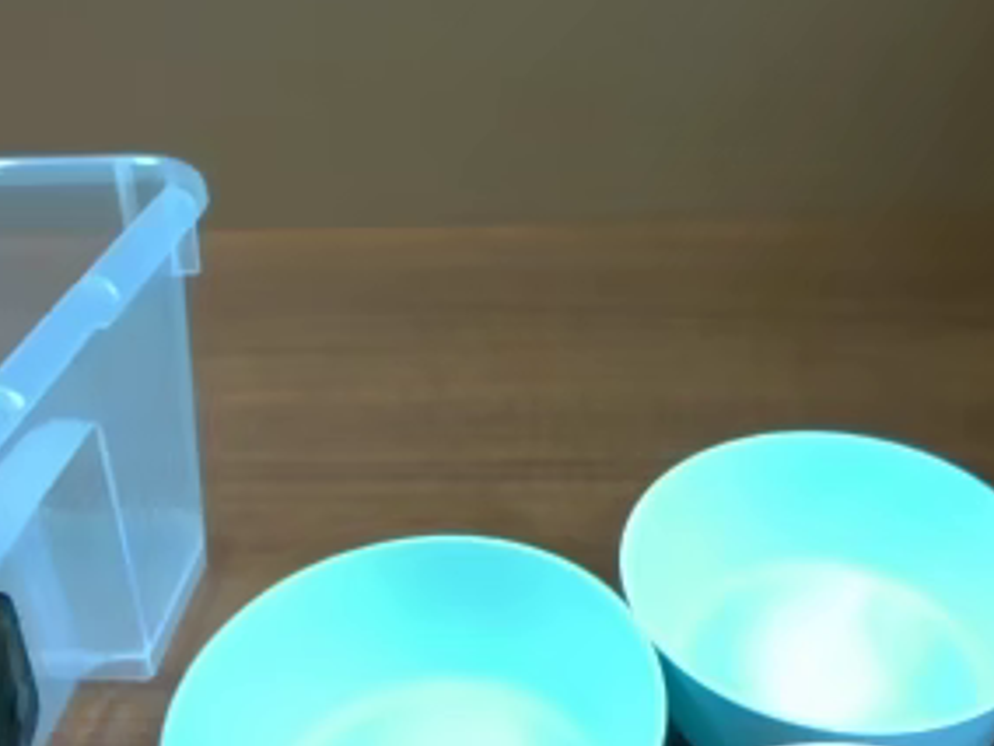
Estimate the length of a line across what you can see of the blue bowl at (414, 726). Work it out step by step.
Actual span ≈ 11.8 cm
Edges: (173, 703), (663, 703)
Span in pixels = 663 - 173 = 490 px
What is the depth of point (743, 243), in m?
0.612
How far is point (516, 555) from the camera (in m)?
0.314
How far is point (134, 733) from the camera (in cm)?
31.8
